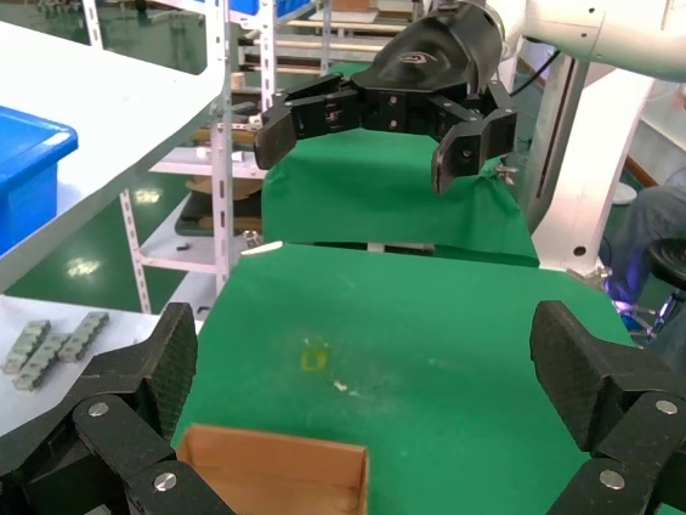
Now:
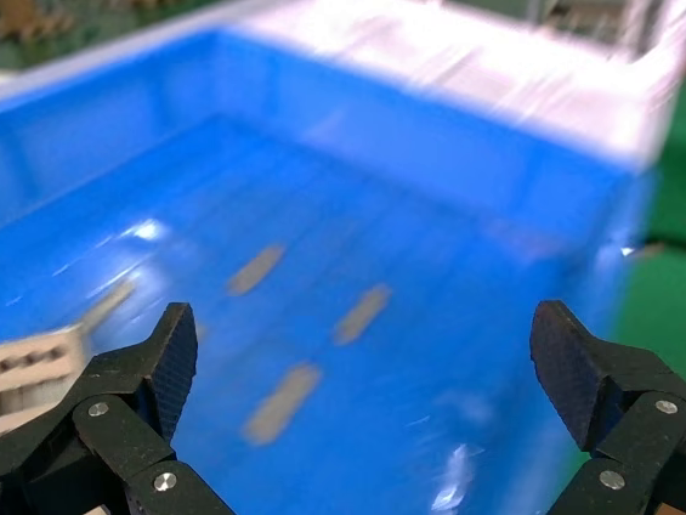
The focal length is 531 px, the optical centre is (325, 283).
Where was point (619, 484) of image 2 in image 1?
on the gripper
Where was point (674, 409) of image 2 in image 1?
on the gripper
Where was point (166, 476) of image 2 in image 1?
on the gripper
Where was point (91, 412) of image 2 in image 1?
on the gripper
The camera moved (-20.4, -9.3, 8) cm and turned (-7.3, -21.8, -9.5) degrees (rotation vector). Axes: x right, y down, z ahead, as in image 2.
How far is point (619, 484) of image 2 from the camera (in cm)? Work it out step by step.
Match in image 1: it moves with the camera, so can't triangulate
Depth ≈ 8.5 cm
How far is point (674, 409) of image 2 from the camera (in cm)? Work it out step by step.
Match in image 1: it moves with the camera, so can't triangulate
Depth ≈ 10.3 cm
